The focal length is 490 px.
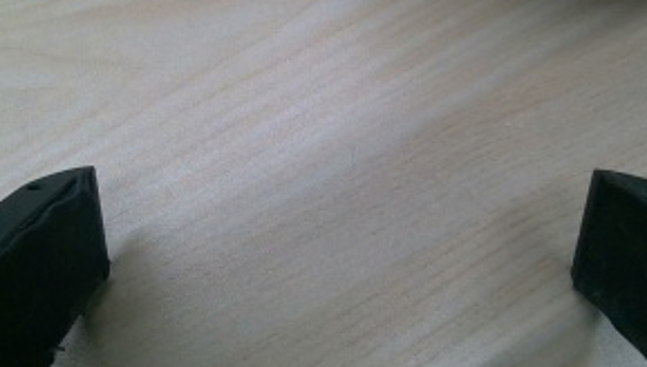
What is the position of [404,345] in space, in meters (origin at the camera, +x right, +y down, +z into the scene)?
(0.015, 0.031, 0.095)

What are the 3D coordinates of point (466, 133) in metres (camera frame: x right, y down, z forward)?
(0.033, -0.012, 0.114)

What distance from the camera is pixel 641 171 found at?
0.369 feet

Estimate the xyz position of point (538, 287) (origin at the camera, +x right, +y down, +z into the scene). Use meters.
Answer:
(0.043, 0.021, 0.101)

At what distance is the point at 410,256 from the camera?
4.02 inches

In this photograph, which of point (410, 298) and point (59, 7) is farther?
point (59, 7)

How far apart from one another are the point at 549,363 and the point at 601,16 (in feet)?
0.298

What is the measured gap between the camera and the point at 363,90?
0.386 ft

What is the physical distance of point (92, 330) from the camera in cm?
9.3

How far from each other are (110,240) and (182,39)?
0.177 feet

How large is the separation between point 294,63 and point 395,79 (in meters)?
0.025

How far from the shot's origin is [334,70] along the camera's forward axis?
0.392ft

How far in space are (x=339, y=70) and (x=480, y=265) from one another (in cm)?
5.6

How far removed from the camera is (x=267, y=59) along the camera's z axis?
12.0 cm

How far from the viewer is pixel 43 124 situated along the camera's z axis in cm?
11.0

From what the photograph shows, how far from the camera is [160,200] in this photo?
0.342ft

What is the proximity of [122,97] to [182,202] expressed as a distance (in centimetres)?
3.2

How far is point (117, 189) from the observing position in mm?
105

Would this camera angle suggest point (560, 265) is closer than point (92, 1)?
Yes

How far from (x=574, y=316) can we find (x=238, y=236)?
0.069 m
